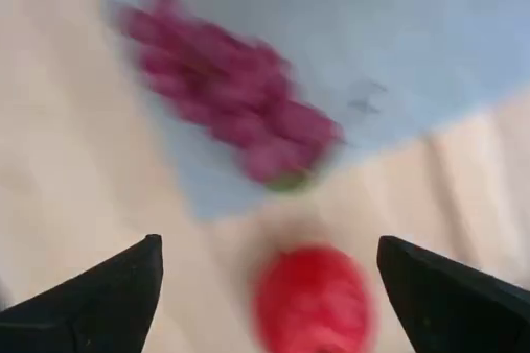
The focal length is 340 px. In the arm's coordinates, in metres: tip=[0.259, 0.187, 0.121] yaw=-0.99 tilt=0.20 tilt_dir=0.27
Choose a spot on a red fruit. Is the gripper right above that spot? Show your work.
Red fruit: pixel (315, 310)
Spot straight below the gripper: (248, 184)
Error right in the image: about 0.038 m
Error up in the image: about -0.073 m
Image right, in the arm's axes = (cos(yaw), sin(yaw)) = (cos(-0.99), sin(-0.99)) = (0.549, -0.836)
Image up, in the arm's axes = (-sin(yaw), cos(yaw)) = (0.836, 0.549)
Move = error right * image right + error up * image up = 0.038 * (0.549, -0.836) + (-0.073) * (0.836, 0.549) = (-0.040, -0.072) m
Target = tip + move = (0.259, 0.187) + (-0.040, -0.072) = (0.219, 0.115) m
Distance to move = sqrt((-0.040)^2 + (-0.072)^2) = 0.082 m
Lined up (within 0.02 m)? 0.082 >= 0.02, so no
